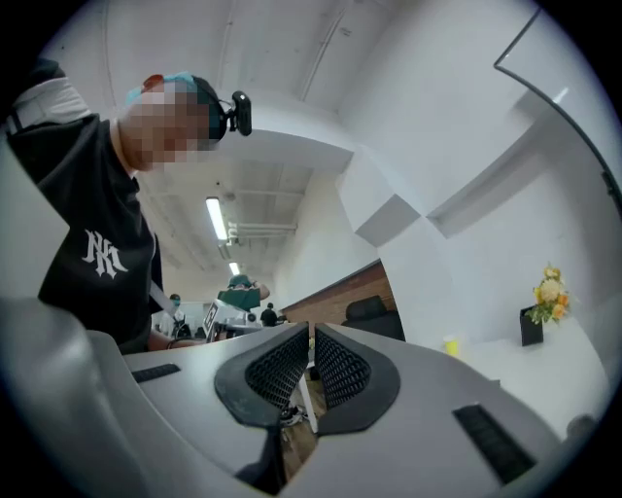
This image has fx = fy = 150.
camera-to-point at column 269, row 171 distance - 205 cm
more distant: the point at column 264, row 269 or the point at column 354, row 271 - the point at column 264, row 269
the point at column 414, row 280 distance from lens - 75 cm
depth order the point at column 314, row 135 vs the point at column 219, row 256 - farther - the point at column 219, row 256
